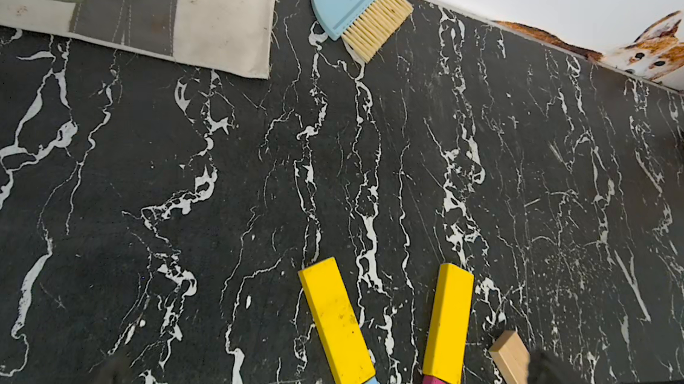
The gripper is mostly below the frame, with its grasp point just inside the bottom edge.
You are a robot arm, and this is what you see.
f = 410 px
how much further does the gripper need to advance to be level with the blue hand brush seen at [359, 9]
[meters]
0.394 m ahead.
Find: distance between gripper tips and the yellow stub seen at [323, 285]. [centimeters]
About 23.1 cm from the yellow stub seen at [323, 285].
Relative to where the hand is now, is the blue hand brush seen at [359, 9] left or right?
Right.
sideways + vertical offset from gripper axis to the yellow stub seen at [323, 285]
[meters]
To line the gripper up with the yellow stub seen at [323, 285] in its own frame, it should move 0.008 m left and 0.149 m down.
